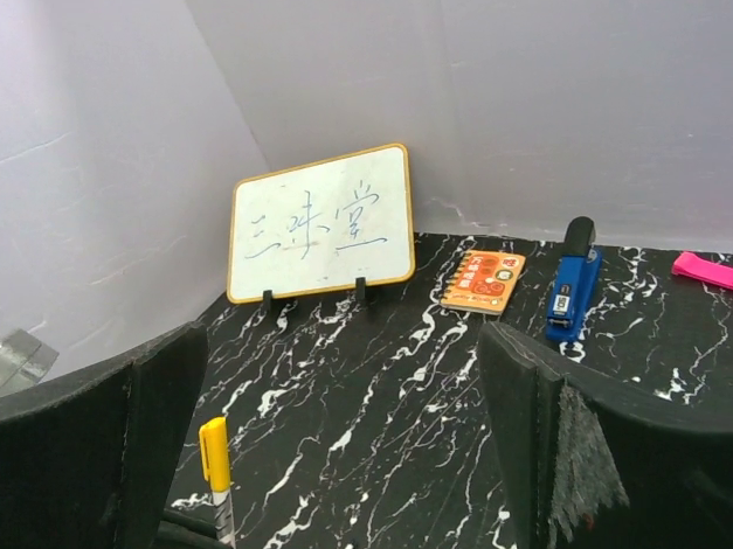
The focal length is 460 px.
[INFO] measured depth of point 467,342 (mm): 520
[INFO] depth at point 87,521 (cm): 8.1
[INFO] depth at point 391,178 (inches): 26.0
